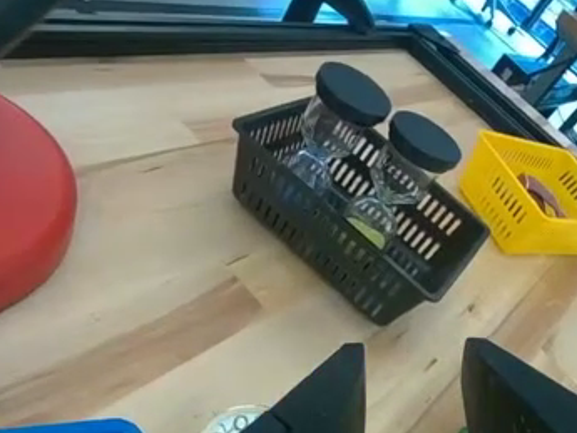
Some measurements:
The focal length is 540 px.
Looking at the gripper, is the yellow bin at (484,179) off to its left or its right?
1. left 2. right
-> 2. right
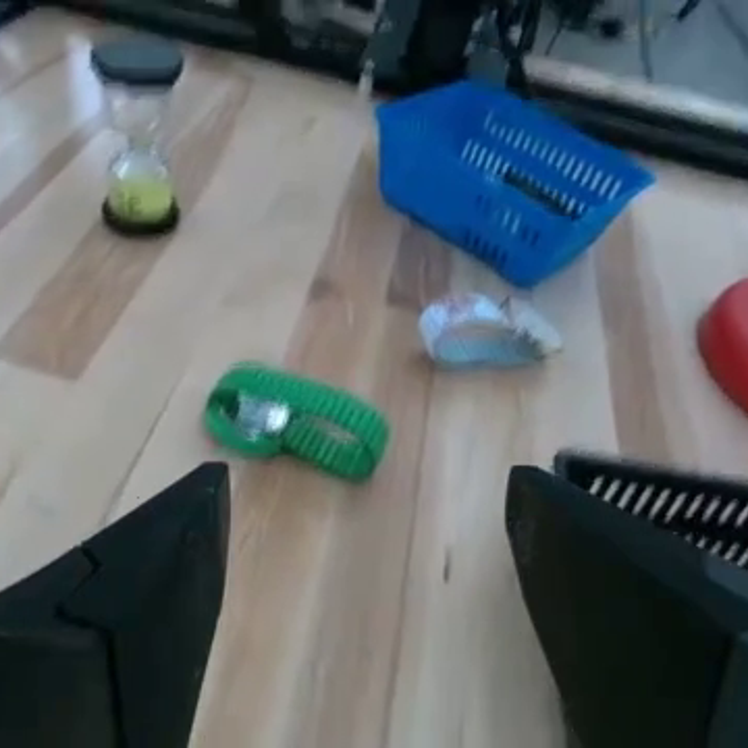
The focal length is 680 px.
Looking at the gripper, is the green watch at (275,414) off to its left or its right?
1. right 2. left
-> 2. left
